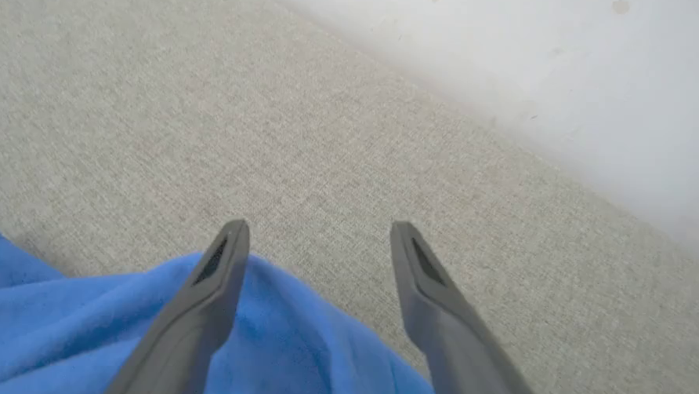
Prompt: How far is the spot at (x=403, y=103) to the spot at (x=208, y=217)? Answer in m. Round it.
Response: about 0.14 metres

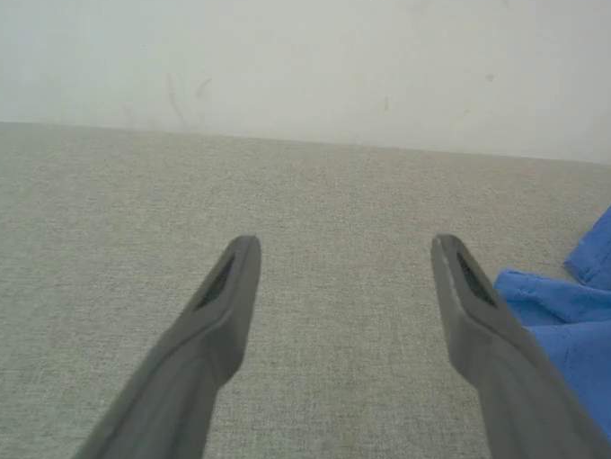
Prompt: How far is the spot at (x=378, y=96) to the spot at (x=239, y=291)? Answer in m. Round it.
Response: about 0.51 metres

